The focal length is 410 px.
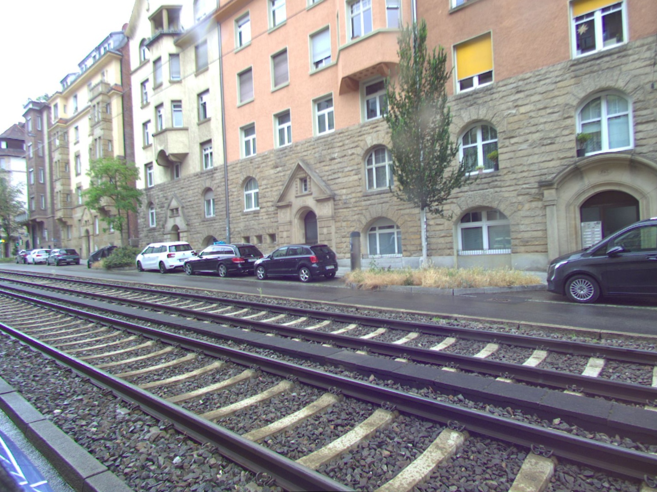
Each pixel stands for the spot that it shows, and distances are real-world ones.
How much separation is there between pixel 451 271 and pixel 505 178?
14.4 ft

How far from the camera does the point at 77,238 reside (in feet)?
146

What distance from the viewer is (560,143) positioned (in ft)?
45.3

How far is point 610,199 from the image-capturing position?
1335cm

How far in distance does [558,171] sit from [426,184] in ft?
16.5

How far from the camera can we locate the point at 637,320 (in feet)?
28.4

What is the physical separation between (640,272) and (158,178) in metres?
31.4

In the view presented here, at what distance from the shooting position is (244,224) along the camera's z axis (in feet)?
82.4

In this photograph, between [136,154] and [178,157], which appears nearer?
[178,157]

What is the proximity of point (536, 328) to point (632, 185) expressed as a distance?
5.33 meters

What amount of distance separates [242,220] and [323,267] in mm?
11334

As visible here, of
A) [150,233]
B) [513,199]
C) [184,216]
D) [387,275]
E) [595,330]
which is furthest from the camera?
[150,233]

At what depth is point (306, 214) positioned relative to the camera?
2237cm

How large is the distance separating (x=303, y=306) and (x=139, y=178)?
29780 millimetres

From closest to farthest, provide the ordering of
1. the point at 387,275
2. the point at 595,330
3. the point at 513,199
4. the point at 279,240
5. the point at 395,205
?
1. the point at 595,330
2. the point at 387,275
3. the point at 513,199
4. the point at 395,205
5. the point at 279,240

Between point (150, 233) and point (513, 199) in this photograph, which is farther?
point (150, 233)

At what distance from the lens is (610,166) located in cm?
1286

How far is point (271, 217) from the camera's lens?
2345cm

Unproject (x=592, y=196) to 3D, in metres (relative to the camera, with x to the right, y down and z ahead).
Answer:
(8.82, -1.62, 13.63)

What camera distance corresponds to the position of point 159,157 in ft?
99.7

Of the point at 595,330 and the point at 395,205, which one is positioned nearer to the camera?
the point at 595,330

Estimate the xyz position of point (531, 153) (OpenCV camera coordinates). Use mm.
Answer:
(7161, -3166, 14363)

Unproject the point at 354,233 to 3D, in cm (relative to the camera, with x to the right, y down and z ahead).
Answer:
(124, -61, 1964)
